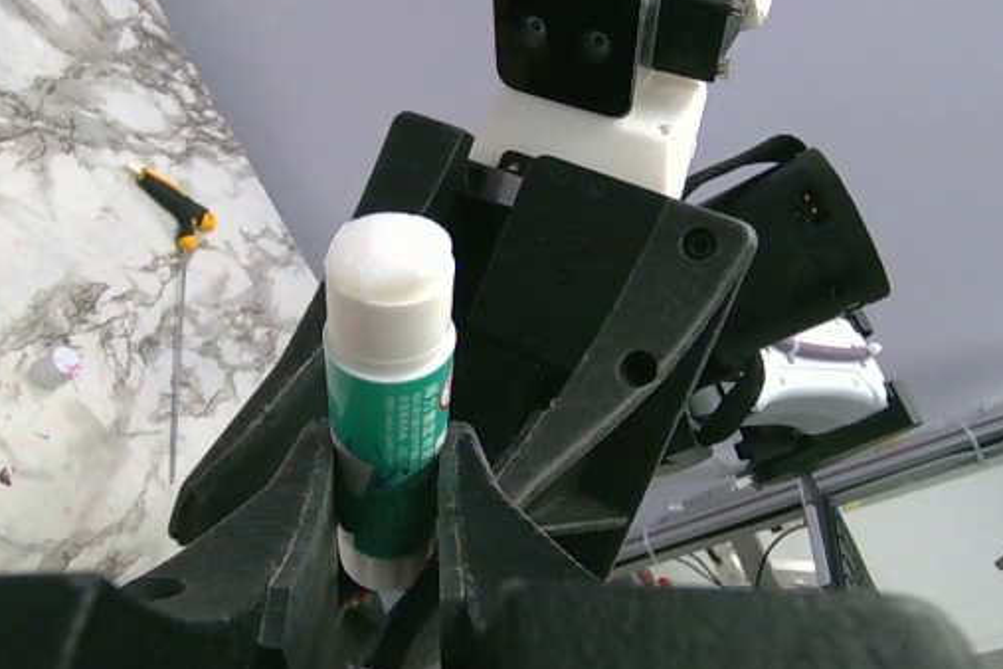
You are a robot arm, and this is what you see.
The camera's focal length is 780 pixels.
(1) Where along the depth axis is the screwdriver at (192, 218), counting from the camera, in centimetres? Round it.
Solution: Somewhere near 64 centimetres.
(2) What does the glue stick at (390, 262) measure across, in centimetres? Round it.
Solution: Somewhere near 2 centimetres.
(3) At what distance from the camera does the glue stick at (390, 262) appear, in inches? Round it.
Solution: Depth: 4 inches.
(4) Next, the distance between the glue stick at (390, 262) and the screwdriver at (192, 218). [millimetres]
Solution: 584 millimetres or so.
